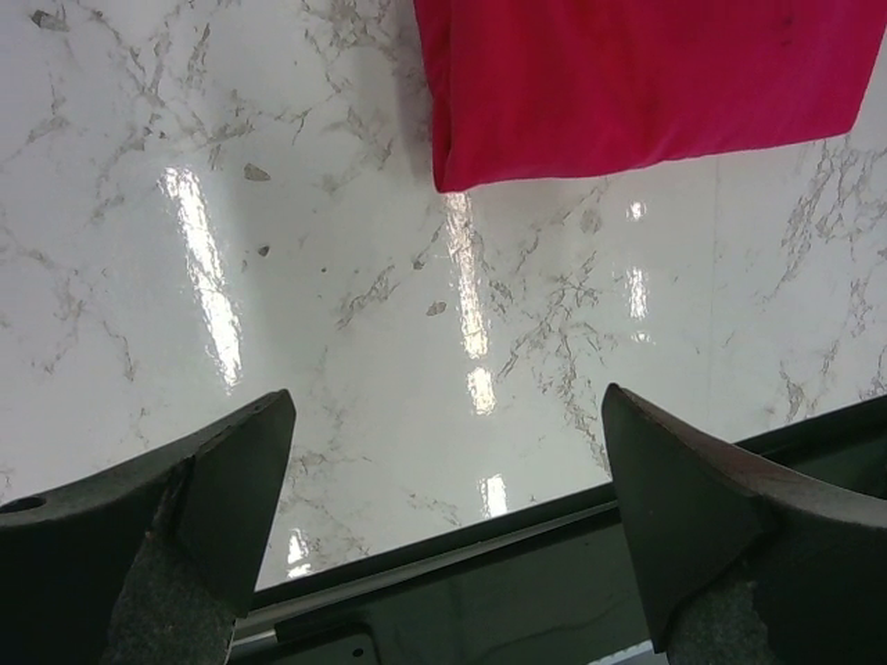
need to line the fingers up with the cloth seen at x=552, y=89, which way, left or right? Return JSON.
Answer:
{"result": "right"}
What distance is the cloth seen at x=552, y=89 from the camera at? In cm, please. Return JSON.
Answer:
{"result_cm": 20.9}
